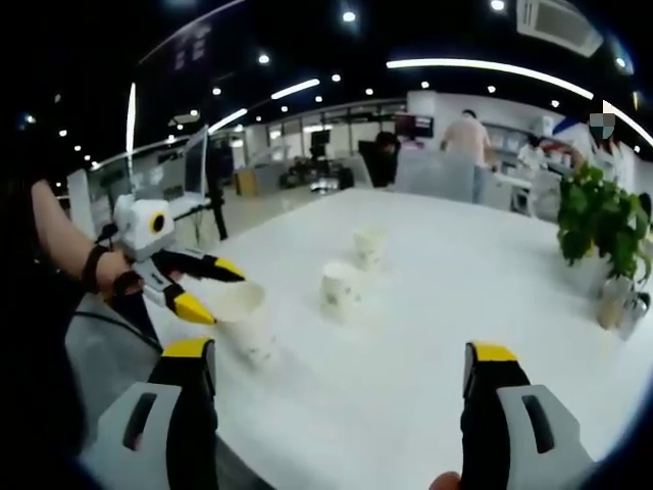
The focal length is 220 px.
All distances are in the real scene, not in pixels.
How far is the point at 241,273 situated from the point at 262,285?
18.5cm

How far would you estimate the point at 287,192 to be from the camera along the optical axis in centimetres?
546.8

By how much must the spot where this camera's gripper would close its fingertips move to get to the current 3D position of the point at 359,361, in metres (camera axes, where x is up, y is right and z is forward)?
(-0.095, 0.018, 0.133)

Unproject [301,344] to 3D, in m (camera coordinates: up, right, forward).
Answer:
(-0.140, -0.052, 0.292)

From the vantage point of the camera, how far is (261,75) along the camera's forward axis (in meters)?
3.126

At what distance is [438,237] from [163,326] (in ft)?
2.405

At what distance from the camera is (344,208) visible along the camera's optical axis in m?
0.909

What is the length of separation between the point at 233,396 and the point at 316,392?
0.359ft

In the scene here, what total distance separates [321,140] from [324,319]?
499.1cm

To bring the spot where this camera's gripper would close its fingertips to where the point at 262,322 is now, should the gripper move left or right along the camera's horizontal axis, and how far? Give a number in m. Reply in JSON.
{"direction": "left", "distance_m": 0.093}

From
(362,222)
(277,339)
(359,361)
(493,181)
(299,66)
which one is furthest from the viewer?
(299,66)

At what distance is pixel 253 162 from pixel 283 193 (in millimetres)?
1367

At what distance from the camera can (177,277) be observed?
0.244 metres

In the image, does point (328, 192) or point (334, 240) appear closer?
point (334, 240)

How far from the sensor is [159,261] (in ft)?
0.707

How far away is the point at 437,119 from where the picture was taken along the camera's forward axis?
4.021 meters

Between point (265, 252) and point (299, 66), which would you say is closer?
point (265, 252)

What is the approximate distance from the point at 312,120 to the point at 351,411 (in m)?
6.502

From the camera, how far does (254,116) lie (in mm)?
5087

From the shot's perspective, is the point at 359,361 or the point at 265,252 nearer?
the point at 359,361

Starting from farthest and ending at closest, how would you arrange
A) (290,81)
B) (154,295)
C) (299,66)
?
1. (290,81)
2. (299,66)
3. (154,295)

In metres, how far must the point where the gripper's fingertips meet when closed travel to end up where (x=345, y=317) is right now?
0.213

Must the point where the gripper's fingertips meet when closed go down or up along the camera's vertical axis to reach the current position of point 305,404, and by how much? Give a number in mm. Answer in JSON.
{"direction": "down", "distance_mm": 127}

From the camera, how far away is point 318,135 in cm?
454.5

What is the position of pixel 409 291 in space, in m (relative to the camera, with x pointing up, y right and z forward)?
(-0.080, 0.136, 0.389)

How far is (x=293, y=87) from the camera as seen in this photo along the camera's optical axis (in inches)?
144.89

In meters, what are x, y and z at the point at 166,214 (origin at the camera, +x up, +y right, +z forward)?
(0.043, -0.218, 0.212)
